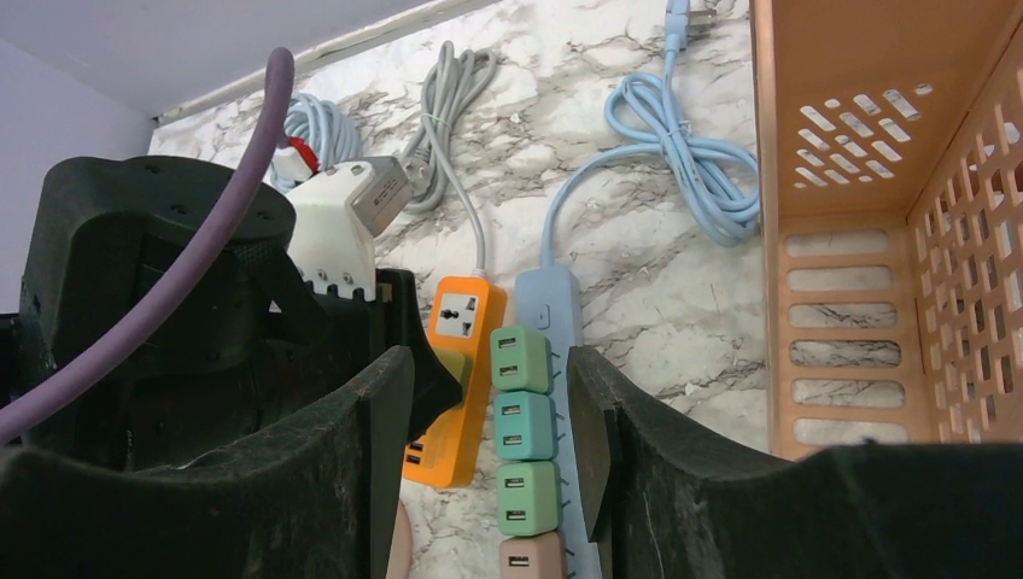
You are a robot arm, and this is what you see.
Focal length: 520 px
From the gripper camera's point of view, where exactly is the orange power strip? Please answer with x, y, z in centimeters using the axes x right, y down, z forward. [-3.7, 1.8, 40.3]
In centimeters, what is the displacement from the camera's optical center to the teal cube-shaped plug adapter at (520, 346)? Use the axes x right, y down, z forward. [0.3, 3.4, 32.9]
